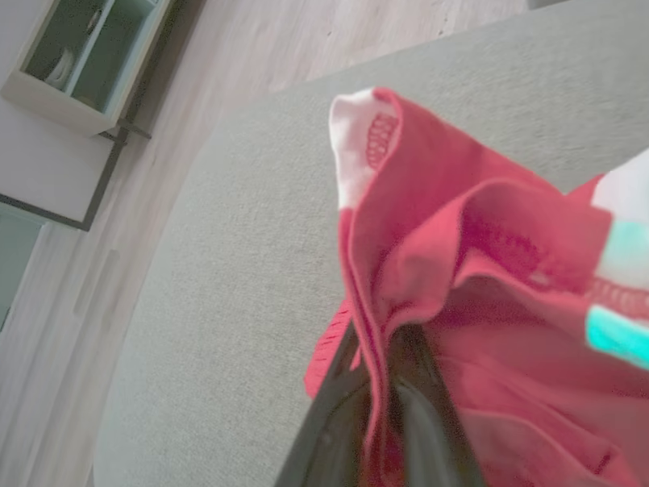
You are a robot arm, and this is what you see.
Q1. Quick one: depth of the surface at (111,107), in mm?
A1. 1879

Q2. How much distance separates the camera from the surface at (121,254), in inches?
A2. 67.4

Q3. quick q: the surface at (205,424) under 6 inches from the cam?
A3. No

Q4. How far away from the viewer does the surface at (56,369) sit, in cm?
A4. 185.8

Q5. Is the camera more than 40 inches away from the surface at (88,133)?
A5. Yes

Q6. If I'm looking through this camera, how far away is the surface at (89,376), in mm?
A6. 1564

